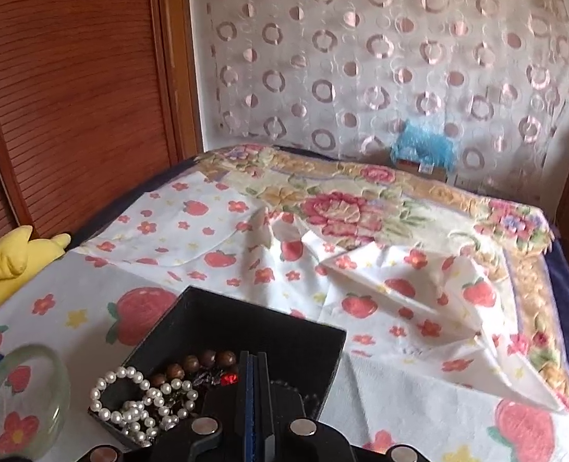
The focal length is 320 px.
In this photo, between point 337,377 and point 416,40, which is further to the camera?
point 416,40

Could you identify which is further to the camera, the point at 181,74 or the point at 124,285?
the point at 181,74

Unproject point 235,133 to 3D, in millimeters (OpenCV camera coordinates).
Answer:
(-330, -693, 2181)

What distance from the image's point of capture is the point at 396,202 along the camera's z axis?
107.7 centimetres

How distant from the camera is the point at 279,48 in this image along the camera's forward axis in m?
1.762

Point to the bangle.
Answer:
(63, 401)

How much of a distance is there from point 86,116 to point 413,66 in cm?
162.6

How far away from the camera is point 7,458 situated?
0.216 feet

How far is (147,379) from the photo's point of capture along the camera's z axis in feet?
0.639

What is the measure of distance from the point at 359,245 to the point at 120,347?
0.681 metres

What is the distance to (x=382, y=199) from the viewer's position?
3.578 feet

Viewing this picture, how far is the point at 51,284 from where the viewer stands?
0.322 metres

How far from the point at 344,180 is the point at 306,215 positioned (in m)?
0.301

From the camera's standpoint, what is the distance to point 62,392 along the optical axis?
10.3 cm

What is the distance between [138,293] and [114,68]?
0.930m

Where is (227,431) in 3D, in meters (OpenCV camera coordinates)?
(-0.014, 0.052, 0.072)

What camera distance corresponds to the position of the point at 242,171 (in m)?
1.199

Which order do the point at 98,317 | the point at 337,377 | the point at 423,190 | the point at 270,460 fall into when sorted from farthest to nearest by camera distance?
the point at 423,190 → the point at 98,317 → the point at 337,377 → the point at 270,460

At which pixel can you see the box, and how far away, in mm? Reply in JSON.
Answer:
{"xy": [254, 318], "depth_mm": 224}
